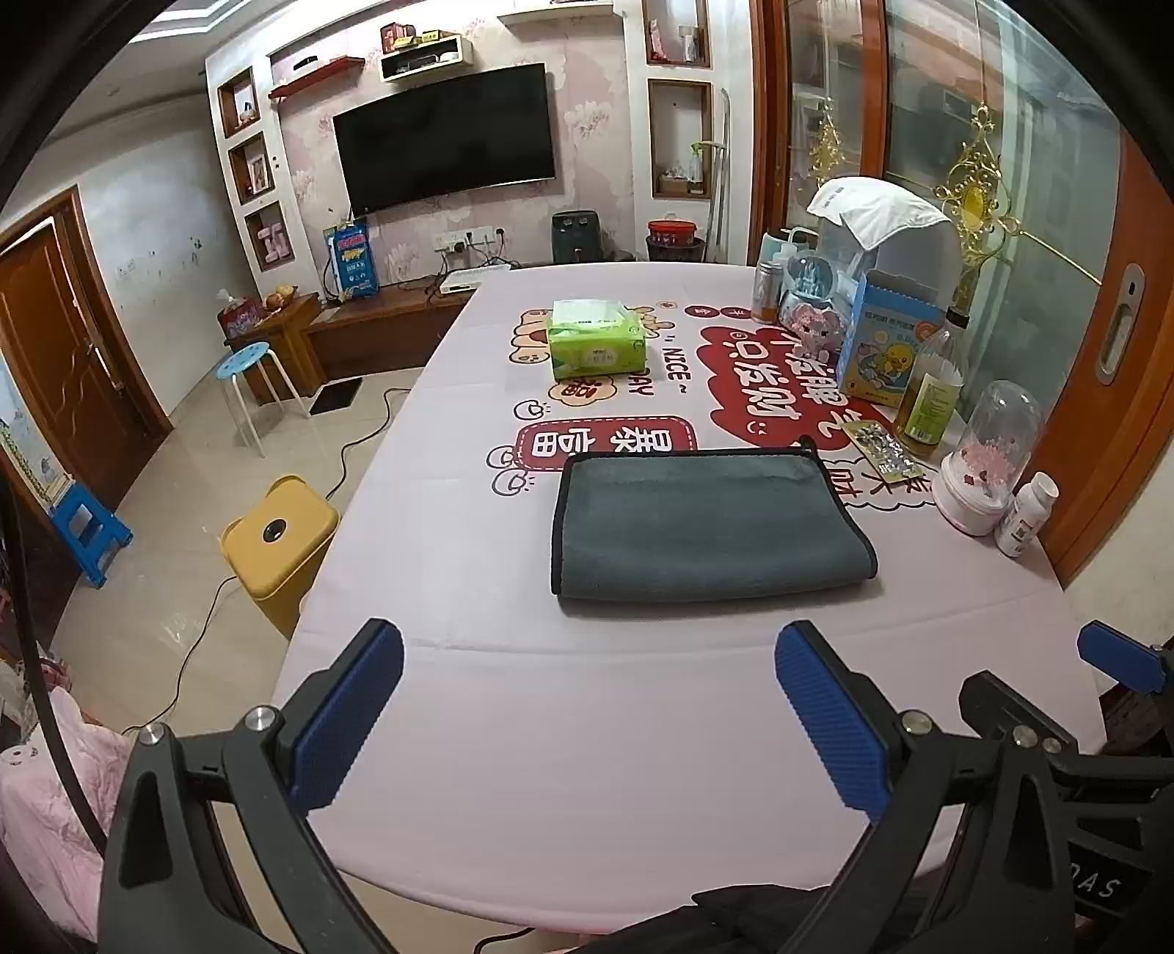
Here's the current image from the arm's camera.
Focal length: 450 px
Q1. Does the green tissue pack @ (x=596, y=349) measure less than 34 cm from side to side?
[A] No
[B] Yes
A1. B

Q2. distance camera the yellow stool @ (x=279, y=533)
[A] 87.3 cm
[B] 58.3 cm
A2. A

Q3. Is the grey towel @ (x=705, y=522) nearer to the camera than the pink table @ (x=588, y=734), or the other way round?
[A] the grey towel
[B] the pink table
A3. B

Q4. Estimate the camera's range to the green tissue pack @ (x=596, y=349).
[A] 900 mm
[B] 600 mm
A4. B

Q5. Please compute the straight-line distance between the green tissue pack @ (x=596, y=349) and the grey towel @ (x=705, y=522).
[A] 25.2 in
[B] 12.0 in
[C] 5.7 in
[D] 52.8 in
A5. B

